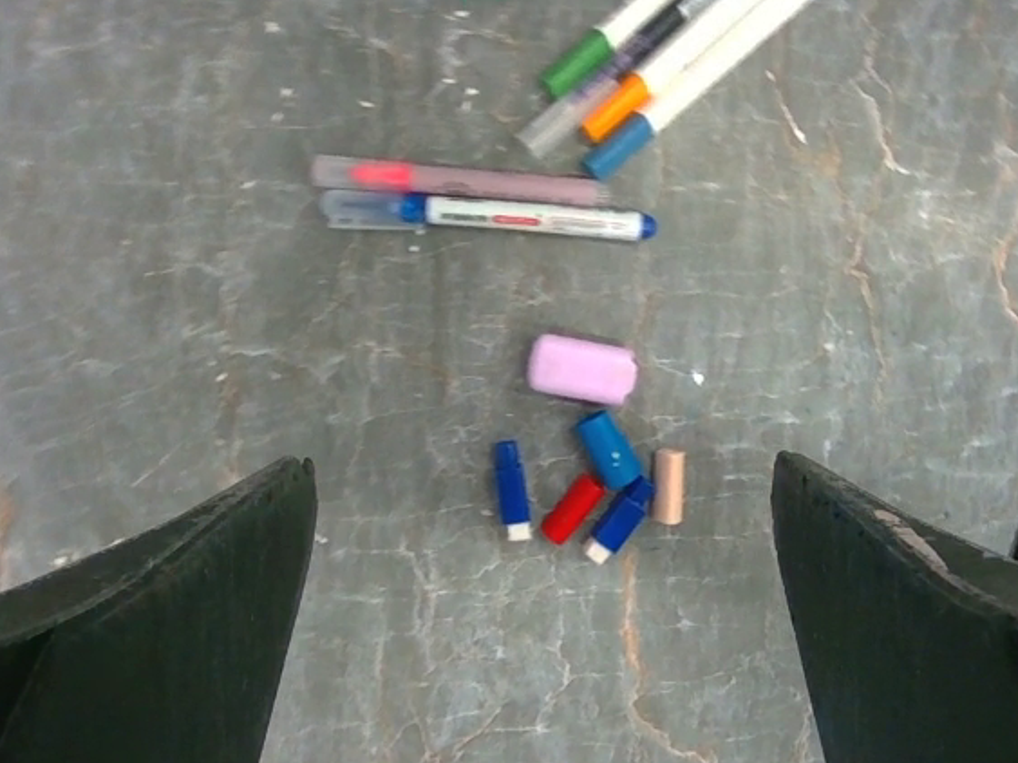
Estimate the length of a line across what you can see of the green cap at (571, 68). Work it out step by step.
True size ~ 3.0 cm
Edge pixels: (548, 89), (606, 39)
Size in the image = sqrt((606 - 548)**2 + (89 - 39)**2) = 77 px
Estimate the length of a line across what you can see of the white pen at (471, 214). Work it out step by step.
True size ~ 13.4 cm
Edge pixels: (322, 208), (655, 222)
Size in the image = sqrt((655 - 322)**2 + (222 - 208)**2) = 333 px
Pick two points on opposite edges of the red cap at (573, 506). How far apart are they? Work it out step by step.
True size ~ 3.2 cm
Edge pixels: (548, 538), (596, 479)
Size in the image = sqrt((596 - 548)**2 + (538 - 479)**2) = 76 px
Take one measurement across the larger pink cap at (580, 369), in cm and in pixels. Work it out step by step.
True size ~ 4.3 cm
Edge pixels: (531, 360), (636, 380)
Size in the image = sqrt((636 - 531)**2 + (380 - 360)**2) = 107 px
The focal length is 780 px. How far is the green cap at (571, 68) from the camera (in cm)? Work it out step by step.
Distance = focal length * true size / size in the image = 780 * 3.0 / 77 = 30.4 cm
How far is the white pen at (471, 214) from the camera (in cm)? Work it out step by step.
Distance = focal length * true size / size in the image = 780 * 13.4 / 333 = 31.4 cm
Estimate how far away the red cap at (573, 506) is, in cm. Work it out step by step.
Distance = focal length * true size / size in the image = 780 * 3.2 / 76 = 32.8 cm
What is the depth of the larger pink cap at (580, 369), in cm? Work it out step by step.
Distance = focal length * true size / size in the image = 780 * 4.3 / 107 = 31.3 cm
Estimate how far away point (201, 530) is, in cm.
10.4
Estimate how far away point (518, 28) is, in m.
0.32
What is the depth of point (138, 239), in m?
0.32
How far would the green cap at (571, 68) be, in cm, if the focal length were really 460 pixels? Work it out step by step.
Distance = focal length * true size / size in the image = 460 * 3.0 / 77 = 17.9 cm
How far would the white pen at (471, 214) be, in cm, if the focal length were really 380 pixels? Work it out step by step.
Distance = focal length * true size / size in the image = 380 * 13.4 / 333 = 15.3 cm
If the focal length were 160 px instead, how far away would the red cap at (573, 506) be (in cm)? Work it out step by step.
Distance = focal length * true size / size in the image = 160 * 3.2 / 76 = 6.7 cm
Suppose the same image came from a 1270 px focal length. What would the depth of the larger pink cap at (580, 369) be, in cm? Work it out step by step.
Distance = focal length * true size / size in the image = 1270 * 4.3 / 107 = 51.0 cm
